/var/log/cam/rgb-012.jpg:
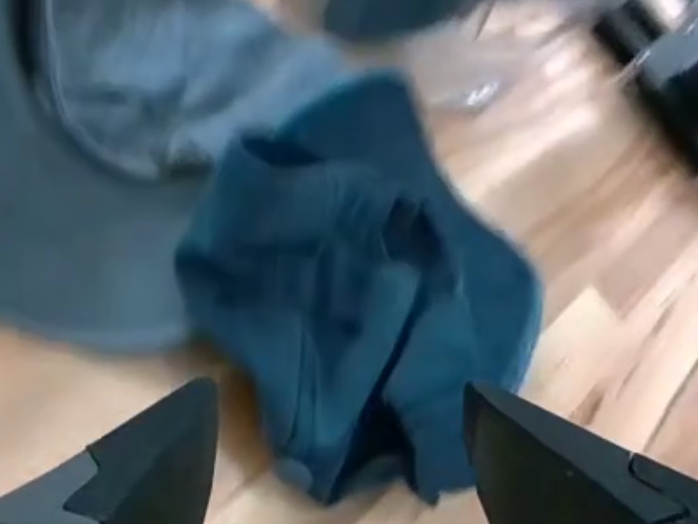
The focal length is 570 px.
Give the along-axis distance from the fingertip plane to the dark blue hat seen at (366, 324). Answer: 14.7 centimeters
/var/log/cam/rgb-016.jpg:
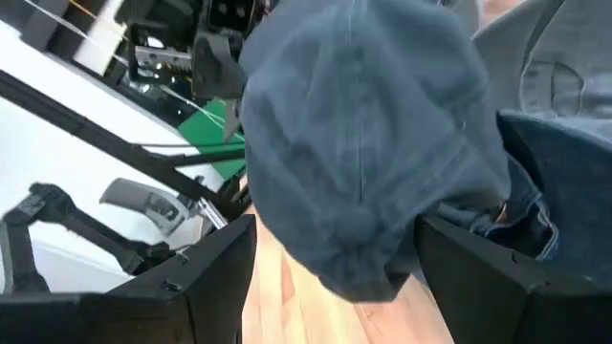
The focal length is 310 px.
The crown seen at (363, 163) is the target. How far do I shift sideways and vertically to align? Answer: 0.8 centimeters right, then 1.9 centimeters up
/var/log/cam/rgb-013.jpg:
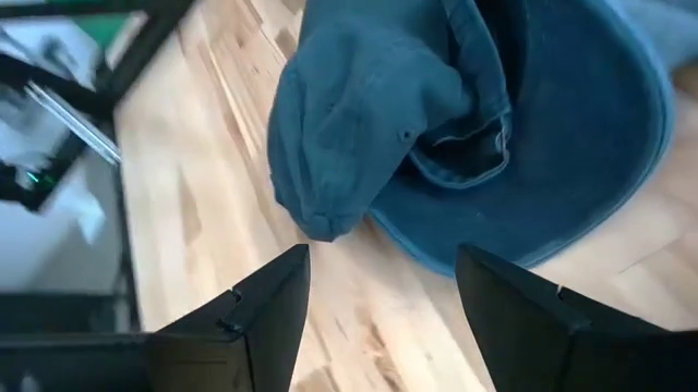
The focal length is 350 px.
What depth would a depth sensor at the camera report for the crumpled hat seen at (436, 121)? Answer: 19.8 centimeters
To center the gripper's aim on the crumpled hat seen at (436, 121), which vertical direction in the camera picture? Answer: up
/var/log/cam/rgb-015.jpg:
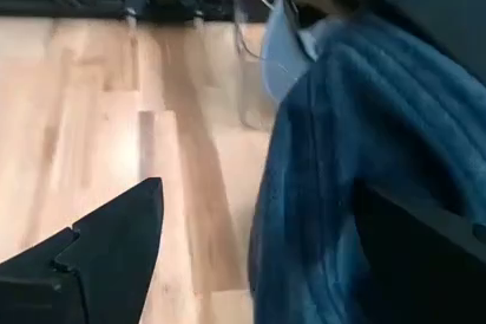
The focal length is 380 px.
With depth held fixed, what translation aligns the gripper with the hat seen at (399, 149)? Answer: 3.5 centimeters right, then 1.4 centimeters up
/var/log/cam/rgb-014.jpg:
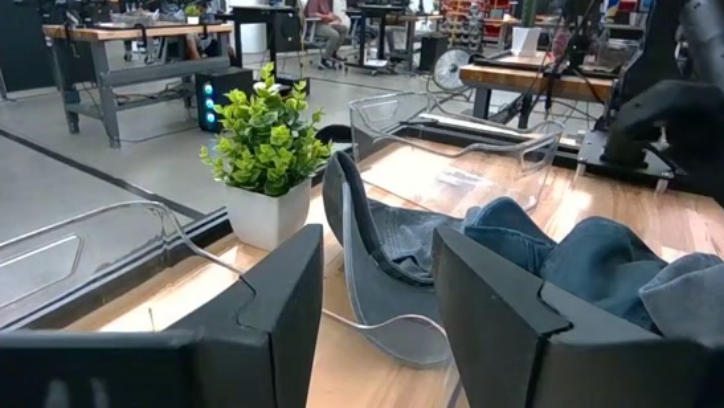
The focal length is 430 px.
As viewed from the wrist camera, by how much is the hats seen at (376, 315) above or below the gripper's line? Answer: 16.1 centimeters down
